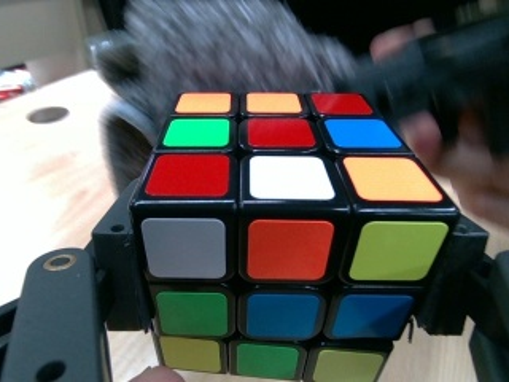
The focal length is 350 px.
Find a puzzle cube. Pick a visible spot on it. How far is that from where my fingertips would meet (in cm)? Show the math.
Where the fingertips would meet: pixel (265, 197), depth ≈ 11.2 cm
Puzzle cube: pixel (287, 239), depth ≈ 6.8 cm
Ahead = object depth - fingertip depth = 6.8 - 11.2 = -4.4 cm
Right of the fingertips ≈ 0.0 cm
Down from the fingertips ≈ 0.8 cm
Distance = √(ahead² + right² + down²) = √((-4.4)² + 0.0² + 0.8²) = 4.5 cm
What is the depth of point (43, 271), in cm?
6.8
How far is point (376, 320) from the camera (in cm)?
7.8
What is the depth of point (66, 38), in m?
1.65
